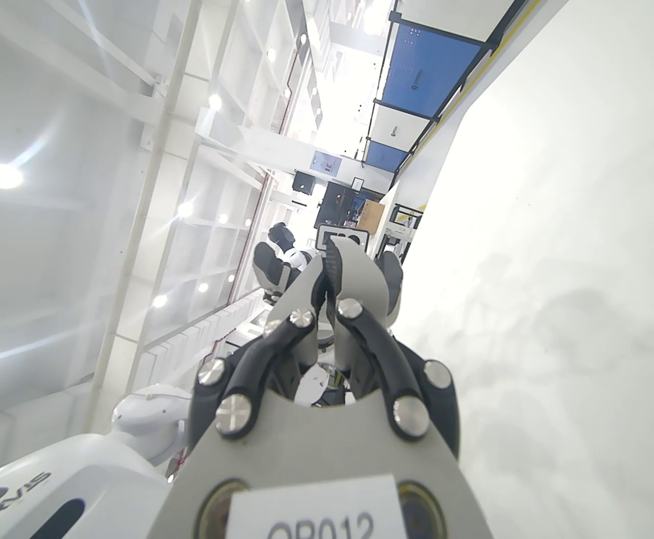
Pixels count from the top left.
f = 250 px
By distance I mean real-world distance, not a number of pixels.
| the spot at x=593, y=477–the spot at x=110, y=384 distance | 4.60 metres |
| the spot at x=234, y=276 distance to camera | 5.65 metres |
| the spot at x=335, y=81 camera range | 5.38 metres |
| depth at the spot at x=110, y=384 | 3.08 metres |
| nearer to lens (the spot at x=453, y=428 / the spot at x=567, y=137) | The spot at x=453, y=428 |
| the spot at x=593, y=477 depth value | 0.13 metres |
